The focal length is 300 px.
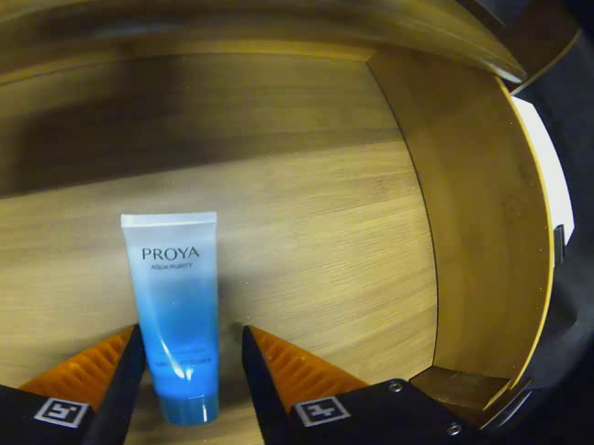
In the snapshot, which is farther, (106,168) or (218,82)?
(218,82)

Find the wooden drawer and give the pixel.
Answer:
[481, 231]

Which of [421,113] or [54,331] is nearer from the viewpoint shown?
[54,331]

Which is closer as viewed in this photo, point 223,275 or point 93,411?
point 93,411

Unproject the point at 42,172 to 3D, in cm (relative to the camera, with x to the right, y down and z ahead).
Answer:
(-12.3, -2.8, 10.8)

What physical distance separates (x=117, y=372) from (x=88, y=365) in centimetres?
1.3

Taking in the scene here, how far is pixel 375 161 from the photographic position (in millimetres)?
192

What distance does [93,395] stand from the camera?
6.8cm

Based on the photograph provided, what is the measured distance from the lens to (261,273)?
154 mm

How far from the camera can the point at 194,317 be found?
0.11m

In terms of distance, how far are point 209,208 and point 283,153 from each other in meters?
0.06

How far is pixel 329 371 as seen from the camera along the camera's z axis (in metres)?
0.11

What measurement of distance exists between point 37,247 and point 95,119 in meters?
0.08

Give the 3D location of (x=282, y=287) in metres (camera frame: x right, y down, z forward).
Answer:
(-0.006, 0.040, 0.158)

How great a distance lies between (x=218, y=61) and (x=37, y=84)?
0.11 m

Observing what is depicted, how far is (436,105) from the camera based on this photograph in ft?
0.57

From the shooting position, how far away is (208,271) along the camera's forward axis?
0.381ft

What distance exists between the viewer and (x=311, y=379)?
0.337ft
